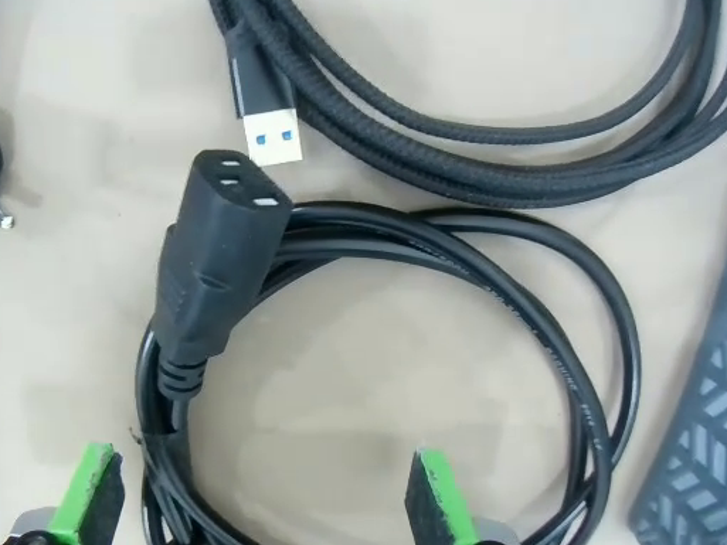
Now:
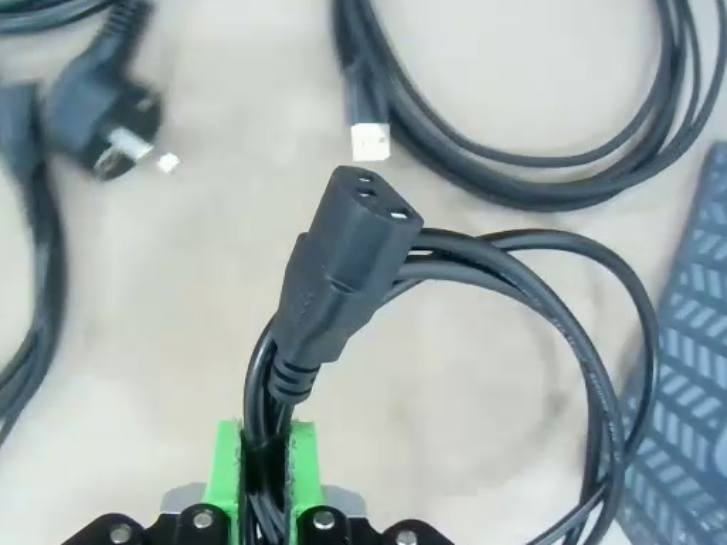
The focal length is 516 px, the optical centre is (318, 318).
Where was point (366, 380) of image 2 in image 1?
[326, 460]
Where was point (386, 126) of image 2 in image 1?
[292, 113]
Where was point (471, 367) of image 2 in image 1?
[468, 428]
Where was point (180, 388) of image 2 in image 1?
hidden
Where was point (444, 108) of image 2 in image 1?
[383, 73]
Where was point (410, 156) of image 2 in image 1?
[341, 152]
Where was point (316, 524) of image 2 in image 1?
on the gripper
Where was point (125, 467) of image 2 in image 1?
out of view
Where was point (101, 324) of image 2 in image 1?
out of view
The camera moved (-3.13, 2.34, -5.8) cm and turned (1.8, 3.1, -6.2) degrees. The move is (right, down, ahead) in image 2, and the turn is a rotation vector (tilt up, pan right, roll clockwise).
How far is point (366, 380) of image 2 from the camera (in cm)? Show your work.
In image 1: (326, 460)
Lens distortion: small
With the camera's turn undone = (326, 460) rotated by (-1.8, -3.1, 6.2) degrees = (282, 476)
Parallax in y = 476 − 380 = 96 px
Pixels from centre = 476 − 318 = 158 px
Depth = (focal length × move down − pixels from centre × move ahead) ÷ parallax = (516 × 2.34 − 158 × (-5.8)) ÷ 96 = (1207.44 − (-916.4)) ÷ 96 = 2123.84 ÷ 96 = 22.1 cm
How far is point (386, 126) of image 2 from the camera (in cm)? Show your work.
In image 1: (292, 113)
Lens distortion: too large to triangulate
Estimated depth ≈ 17.1 cm
